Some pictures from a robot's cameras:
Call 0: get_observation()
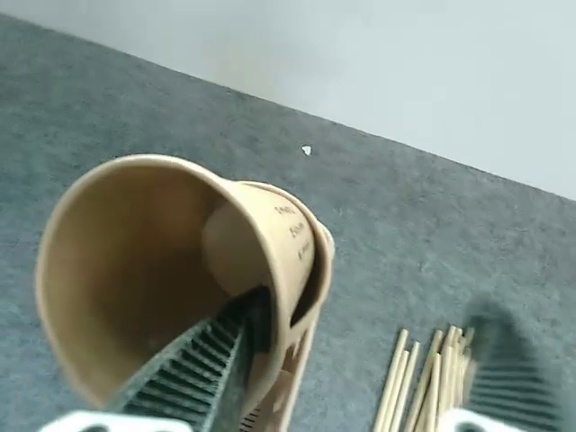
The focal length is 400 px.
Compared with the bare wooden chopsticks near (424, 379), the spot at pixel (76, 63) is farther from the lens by 12.7 cm.
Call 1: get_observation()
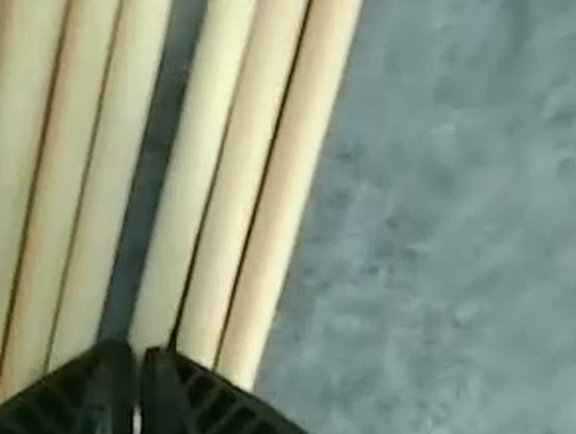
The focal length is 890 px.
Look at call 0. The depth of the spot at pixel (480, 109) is 37.5 cm.
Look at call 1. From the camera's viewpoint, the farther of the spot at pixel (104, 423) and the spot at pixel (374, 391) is the spot at pixel (374, 391).
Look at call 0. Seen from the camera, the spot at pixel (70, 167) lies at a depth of 39.1 cm.
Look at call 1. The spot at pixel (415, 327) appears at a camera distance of 12.6 cm.
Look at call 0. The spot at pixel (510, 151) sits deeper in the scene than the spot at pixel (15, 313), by 7.6 cm.
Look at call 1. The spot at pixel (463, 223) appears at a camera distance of 12.1 cm.
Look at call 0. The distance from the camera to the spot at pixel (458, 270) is 37.5 cm.
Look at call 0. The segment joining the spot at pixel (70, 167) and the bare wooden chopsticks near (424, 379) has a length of 37.1 cm.
